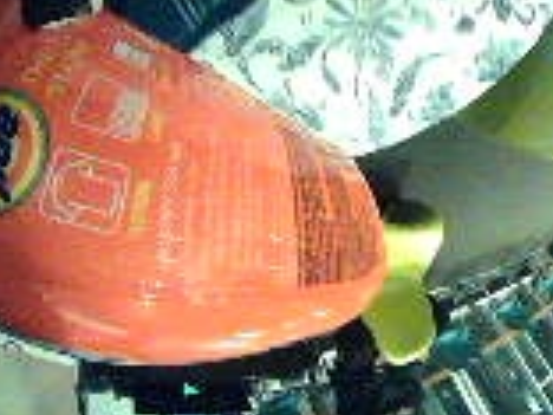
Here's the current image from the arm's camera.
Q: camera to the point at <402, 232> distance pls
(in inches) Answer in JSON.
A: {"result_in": 50.0}
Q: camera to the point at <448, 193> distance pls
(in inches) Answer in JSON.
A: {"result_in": 63.9}
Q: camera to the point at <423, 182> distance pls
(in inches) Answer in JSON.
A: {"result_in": 59.8}
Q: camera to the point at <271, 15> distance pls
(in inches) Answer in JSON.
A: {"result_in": 9.6}
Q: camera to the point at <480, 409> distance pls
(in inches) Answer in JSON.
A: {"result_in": 86.3}
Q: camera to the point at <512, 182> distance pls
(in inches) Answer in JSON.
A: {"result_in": 65.2}
